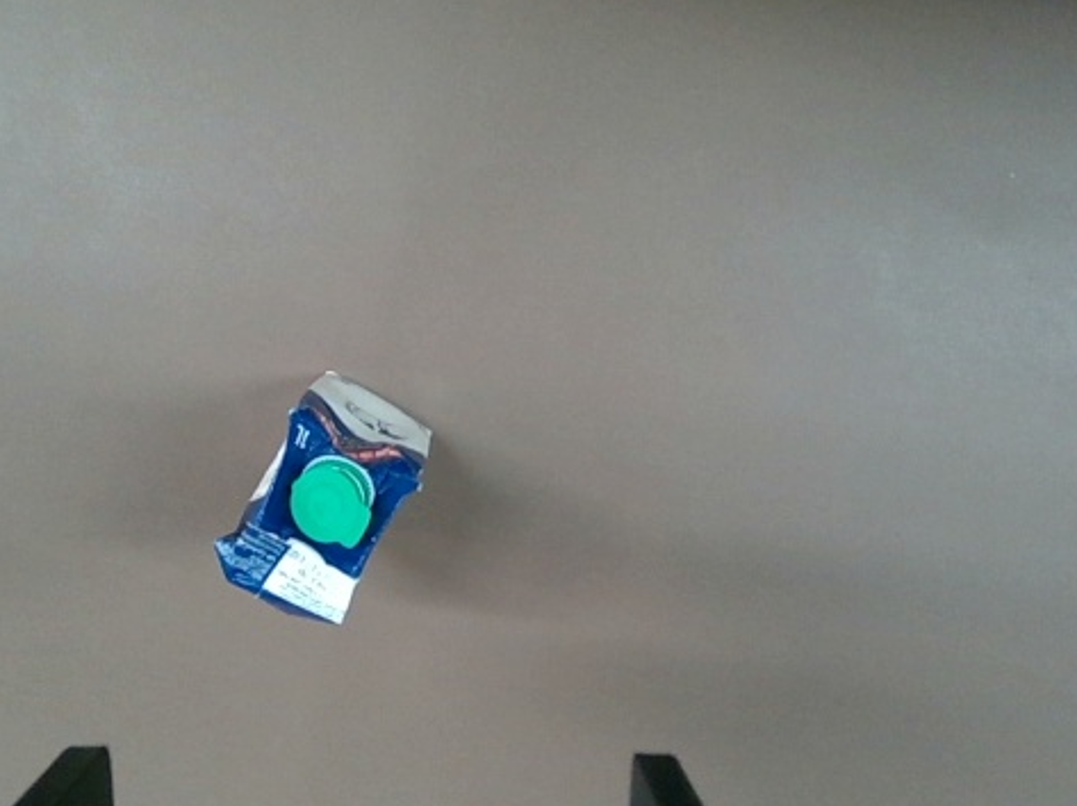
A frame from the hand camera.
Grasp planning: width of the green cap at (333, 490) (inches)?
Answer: 1.3
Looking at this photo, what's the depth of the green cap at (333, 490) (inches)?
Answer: 13.8
